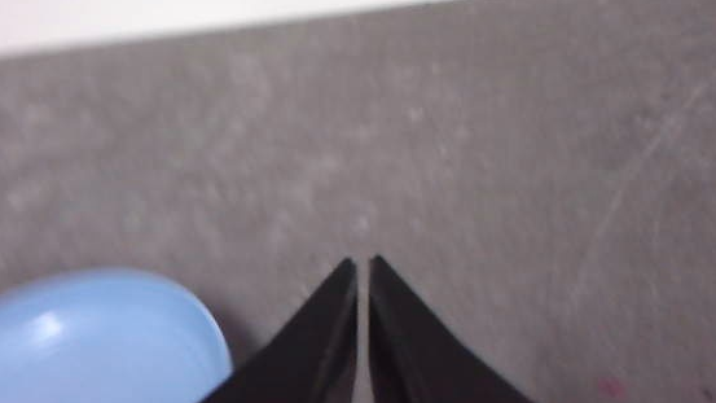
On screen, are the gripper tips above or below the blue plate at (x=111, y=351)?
above

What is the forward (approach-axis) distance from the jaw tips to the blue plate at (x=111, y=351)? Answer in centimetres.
~14.8 centimeters

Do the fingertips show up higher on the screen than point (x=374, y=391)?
yes

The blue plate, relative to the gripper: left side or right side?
left

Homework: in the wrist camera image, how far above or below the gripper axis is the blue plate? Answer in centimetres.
down: 14.9 centimeters

